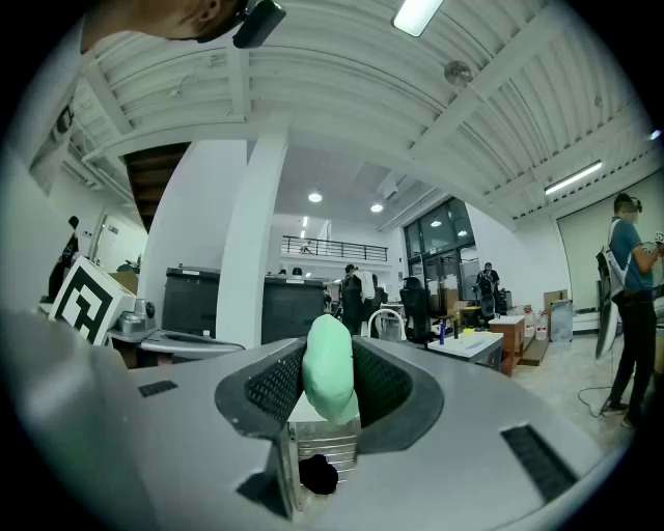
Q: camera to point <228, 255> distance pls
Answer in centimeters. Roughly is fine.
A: approx. 80 centimeters
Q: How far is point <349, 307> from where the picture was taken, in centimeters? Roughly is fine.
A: approx. 160 centimeters
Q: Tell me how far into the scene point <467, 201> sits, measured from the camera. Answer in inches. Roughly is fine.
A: approx. 79 inches
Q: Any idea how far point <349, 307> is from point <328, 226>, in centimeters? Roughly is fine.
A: approx. 583 centimeters
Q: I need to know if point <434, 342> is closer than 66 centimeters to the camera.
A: no
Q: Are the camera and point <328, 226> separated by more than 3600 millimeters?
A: yes
